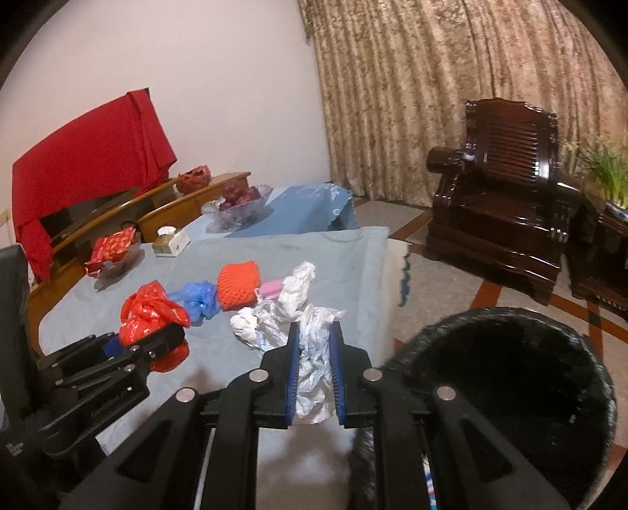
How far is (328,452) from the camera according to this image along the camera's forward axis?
0.576 ft

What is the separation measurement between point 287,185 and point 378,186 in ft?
2.93

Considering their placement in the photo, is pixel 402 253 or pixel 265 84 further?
pixel 265 84

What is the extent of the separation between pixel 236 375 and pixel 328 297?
0.18 meters

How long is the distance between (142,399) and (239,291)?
303 millimetres

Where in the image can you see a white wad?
(251, 326)

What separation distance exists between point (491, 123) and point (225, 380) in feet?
6.14

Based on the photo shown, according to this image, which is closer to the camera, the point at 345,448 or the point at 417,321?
the point at 345,448

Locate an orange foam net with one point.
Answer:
[238, 285]

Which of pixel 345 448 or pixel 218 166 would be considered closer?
pixel 345 448

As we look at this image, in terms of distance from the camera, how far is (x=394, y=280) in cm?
43.3

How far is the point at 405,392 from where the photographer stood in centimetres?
6.6

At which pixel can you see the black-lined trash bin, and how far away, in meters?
(502, 392), 0.245 meters

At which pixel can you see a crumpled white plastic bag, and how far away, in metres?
(314, 353), 0.112 metres

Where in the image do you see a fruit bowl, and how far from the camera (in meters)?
(238,202), 0.741 meters

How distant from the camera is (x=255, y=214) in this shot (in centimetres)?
75.1

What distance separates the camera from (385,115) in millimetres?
1792

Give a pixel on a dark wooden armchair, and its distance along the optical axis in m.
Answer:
[506,188], 1.124 m

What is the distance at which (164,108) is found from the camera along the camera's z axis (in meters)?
1.20

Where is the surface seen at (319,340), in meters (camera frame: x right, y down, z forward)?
(0.003, 0.036, 0.114)

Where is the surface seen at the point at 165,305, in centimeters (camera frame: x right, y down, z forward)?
(-11.5, 3.0, 15.9)

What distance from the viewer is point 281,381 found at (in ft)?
0.26

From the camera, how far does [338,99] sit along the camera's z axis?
6.648 feet
